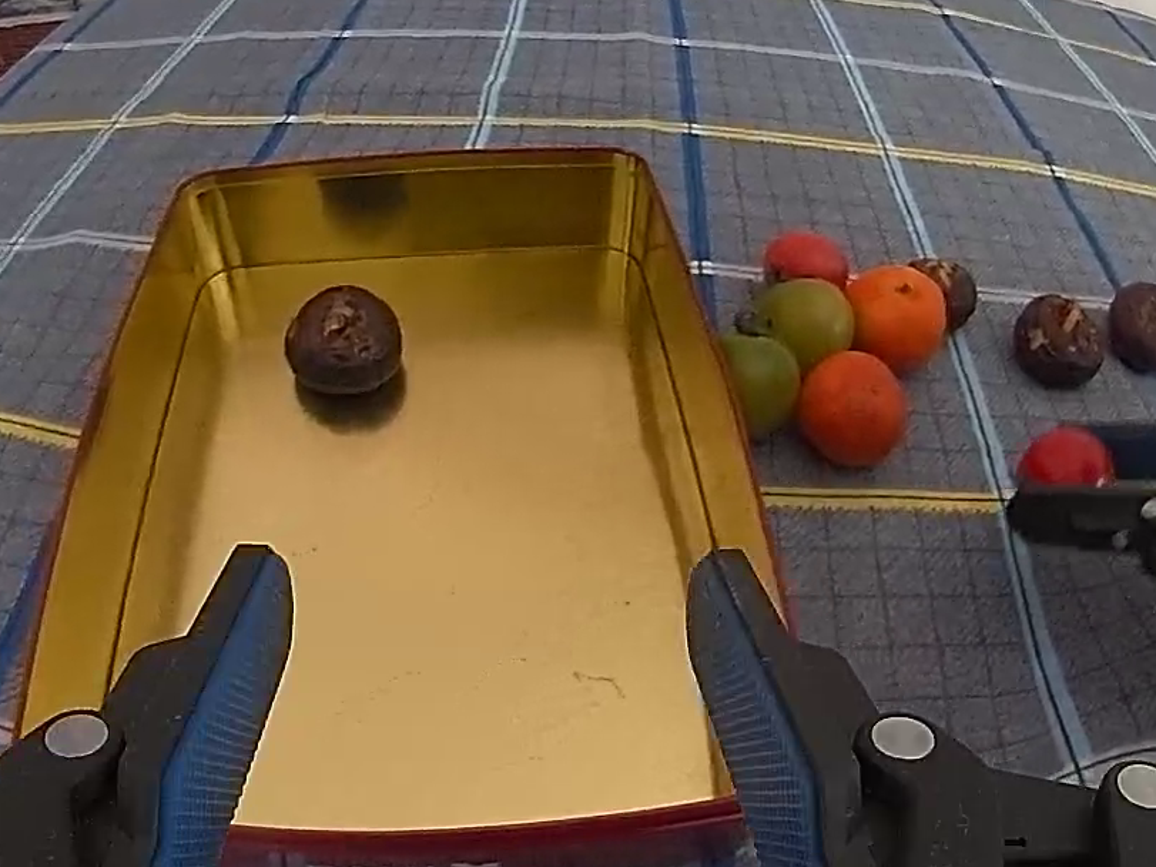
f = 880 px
With the camera looking straight north, which compass direction, west or east, leads from the dark brown fruit at (1054, 338) toward the orange at (848, 402)?
Answer:
West.
If the dark wrinkled fruit at (341, 344) tows the orange at (848, 402) behind it, which way is the pair heading in the image, right or left?
Answer:
Left.
Suppose the dark brown fruit at (1054, 338) slid a tiny bit right within the picture. Would its on-screen distance from the dark wrinkled fruit at (341, 344) grow?
Answer:
Yes.
